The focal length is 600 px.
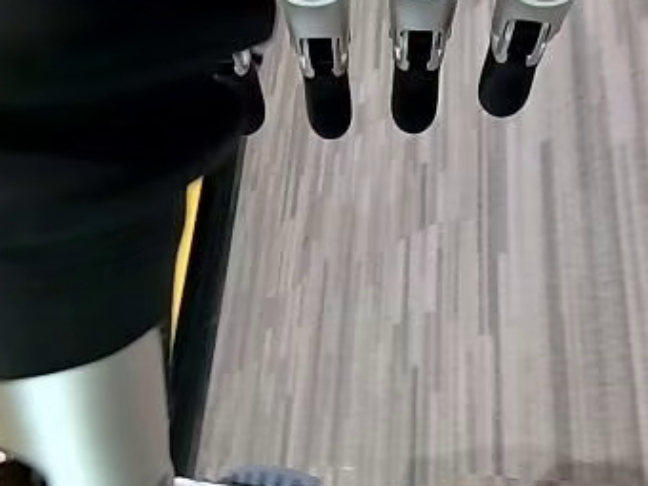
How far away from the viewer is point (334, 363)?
118.7 centimetres

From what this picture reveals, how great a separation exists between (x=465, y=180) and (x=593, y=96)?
25.5cm

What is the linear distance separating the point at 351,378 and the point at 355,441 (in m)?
0.11

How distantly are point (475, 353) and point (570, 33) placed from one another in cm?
46.9

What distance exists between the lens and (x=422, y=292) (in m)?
0.99

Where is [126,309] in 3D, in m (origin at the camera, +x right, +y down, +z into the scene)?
(-0.021, 0.007, 0.069)

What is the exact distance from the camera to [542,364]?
73.6 centimetres

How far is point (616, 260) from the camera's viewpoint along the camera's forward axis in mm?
663

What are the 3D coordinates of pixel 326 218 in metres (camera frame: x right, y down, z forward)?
(0.008, -0.056, 1.357)

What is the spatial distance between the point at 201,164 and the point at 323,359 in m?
1.19

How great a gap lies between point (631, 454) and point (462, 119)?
22.61 inches

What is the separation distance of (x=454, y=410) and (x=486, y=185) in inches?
13.28

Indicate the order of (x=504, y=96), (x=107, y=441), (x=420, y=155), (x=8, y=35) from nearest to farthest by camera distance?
(x=8, y=35) → (x=107, y=441) → (x=504, y=96) → (x=420, y=155)

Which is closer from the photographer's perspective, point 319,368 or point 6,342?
point 6,342

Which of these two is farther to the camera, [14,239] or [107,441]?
[107,441]

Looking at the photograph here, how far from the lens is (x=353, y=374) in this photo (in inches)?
44.15

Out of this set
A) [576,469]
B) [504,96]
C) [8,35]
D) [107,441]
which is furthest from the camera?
[576,469]

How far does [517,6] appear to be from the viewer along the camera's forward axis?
0.13 m

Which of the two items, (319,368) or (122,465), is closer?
(122,465)

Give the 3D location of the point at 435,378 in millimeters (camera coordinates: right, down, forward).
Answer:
(172, 207, 915)

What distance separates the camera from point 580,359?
2.245 feet

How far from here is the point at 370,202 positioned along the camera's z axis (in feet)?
3.93

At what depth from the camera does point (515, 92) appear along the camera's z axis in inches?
6.31
